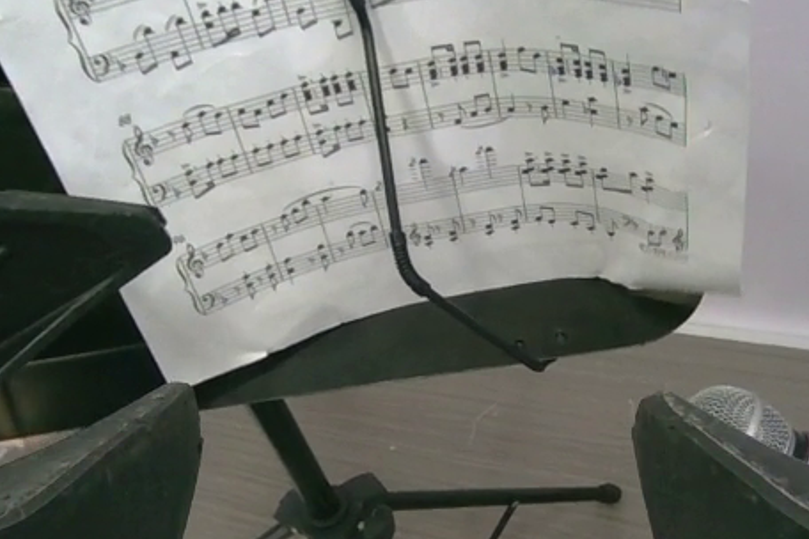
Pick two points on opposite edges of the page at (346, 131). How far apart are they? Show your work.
Actual size ≈ 19.0 cm
Edges: (38, 131), (746, 131)
Size in the image = 746 - 38 = 708 px
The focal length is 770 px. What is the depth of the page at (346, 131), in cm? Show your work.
Depth = focal length · actual size / size in the image = 770 · 19.0 / 708 = 20.7 cm
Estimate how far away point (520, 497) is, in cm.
66.5
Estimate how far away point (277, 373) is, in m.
0.269
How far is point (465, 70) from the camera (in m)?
0.226
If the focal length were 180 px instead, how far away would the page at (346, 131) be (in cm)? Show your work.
Depth = focal length · actual size / size in the image = 180 · 19.0 / 708 = 4.8 cm
